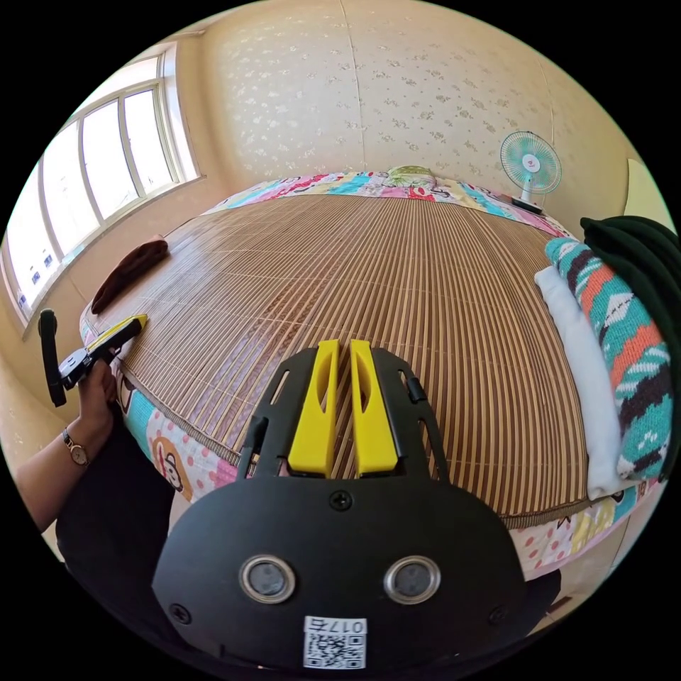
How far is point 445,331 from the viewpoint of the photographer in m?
0.183

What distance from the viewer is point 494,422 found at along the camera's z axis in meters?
0.124

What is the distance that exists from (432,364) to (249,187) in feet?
6.441

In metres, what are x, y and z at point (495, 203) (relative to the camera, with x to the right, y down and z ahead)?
(0.681, -0.637, 0.577)

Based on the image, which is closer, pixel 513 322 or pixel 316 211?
pixel 513 322

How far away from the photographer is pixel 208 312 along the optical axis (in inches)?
9.44

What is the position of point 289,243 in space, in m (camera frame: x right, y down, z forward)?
(-0.100, -0.202, 0.346)

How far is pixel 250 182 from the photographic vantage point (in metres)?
1.225

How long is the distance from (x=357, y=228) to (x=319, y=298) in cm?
24.2

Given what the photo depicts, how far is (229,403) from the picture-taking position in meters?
0.155

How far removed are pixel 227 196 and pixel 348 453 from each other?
209.8cm

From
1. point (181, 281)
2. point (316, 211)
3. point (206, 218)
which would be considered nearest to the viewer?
point (181, 281)

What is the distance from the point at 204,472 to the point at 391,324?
21.7cm

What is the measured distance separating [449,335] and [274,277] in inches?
9.63

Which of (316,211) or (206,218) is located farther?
(206,218)

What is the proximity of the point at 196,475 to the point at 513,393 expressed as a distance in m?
0.281

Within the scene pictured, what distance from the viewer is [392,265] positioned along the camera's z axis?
0.265 meters

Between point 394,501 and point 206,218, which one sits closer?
point 394,501

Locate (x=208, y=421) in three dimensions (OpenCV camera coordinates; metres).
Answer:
(-0.116, 0.064, 0.144)

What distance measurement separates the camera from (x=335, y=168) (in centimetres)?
103.5

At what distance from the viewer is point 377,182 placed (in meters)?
0.793

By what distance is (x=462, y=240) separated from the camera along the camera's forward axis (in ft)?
1.045

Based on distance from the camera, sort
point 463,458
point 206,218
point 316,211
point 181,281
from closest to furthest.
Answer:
1. point 463,458
2. point 181,281
3. point 316,211
4. point 206,218
